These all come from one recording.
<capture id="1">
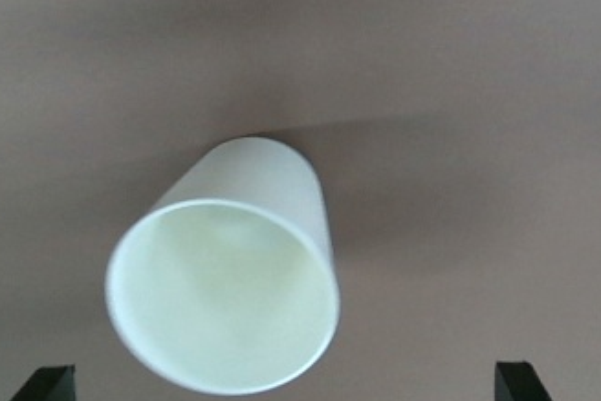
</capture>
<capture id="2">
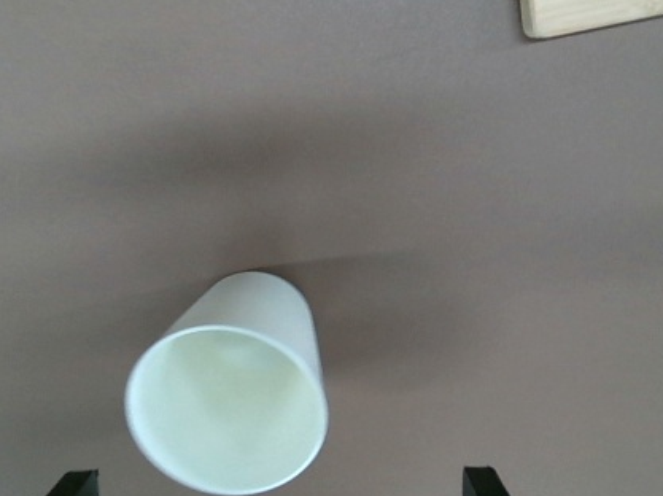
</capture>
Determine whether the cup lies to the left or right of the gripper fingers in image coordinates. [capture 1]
left
